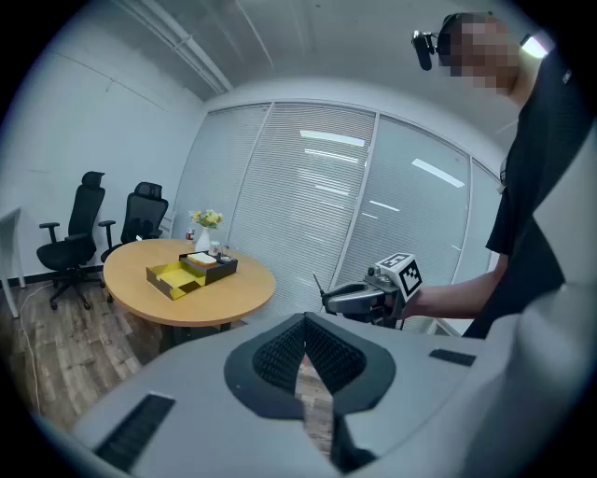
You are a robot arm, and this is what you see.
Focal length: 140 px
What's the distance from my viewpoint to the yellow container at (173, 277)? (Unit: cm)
49.1 cm
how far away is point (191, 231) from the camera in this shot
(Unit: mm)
978 mm
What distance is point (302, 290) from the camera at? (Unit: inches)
46.7 in
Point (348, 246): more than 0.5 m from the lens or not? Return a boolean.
True
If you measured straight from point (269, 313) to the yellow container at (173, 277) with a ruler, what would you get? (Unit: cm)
98.6 cm
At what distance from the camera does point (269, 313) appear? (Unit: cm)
126.5 cm
